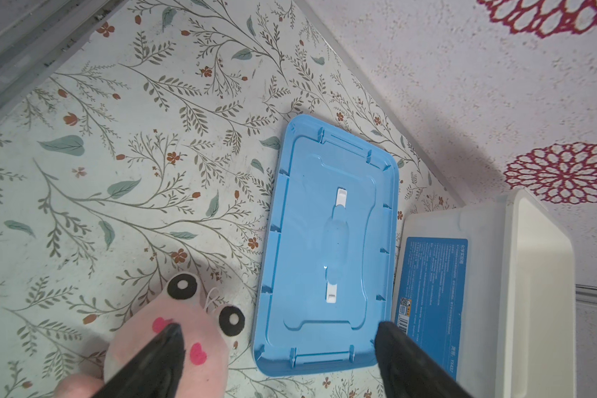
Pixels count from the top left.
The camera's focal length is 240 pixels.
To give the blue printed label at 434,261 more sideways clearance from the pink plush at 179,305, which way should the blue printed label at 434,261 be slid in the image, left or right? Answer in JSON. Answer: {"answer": "right"}
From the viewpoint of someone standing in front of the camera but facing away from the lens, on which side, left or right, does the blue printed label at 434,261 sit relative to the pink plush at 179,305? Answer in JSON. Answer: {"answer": "right"}
